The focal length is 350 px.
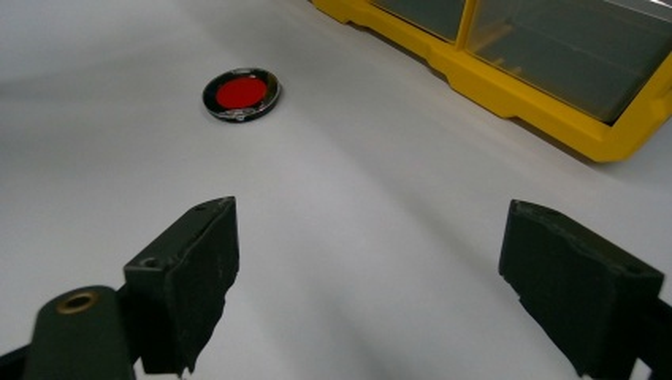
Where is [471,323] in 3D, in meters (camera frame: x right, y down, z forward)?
(0.067, 0.066, 0.169)

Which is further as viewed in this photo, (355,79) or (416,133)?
(355,79)

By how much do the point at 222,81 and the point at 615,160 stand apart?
0.29 metres

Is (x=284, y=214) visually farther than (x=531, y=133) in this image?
No

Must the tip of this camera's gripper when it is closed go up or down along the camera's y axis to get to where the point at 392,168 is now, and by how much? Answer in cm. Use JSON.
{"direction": "up", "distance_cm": 2.1}

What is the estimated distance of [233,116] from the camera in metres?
0.26

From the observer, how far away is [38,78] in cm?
32.3

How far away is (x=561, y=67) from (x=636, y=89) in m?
0.04

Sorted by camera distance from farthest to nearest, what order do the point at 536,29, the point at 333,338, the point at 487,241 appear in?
1. the point at 536,29
2. the point at 487,241
3. the point at 333,338

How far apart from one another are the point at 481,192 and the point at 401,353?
0.362 ft

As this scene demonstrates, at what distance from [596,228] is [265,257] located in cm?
19.0

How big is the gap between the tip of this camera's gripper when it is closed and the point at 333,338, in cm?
8.8

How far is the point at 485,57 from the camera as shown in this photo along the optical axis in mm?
256

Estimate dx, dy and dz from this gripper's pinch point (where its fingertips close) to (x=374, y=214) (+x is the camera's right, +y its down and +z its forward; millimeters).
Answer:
(15, 9, 98)

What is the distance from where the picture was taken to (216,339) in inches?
6.76

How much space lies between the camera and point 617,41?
0.19 metres

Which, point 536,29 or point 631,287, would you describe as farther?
point 536,29

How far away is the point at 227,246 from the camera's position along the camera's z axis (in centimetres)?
8.5

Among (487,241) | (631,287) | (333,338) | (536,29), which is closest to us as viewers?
(631,287)

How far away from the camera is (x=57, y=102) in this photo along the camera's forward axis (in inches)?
11.79

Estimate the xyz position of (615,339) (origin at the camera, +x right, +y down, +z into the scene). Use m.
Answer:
(0.054, 0.029, 0.066)

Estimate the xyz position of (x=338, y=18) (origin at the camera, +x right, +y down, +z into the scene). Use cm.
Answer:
(0.3, -17.5, 35.1)

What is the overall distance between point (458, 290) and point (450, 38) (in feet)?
0.65

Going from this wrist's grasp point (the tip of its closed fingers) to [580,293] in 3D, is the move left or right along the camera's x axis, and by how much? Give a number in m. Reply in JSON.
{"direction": "right", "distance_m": 0.042}

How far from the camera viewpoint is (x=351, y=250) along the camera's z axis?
0.20 meters

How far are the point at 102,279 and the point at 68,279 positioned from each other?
0.067 feet

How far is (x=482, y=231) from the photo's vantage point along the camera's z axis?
0.652 feet
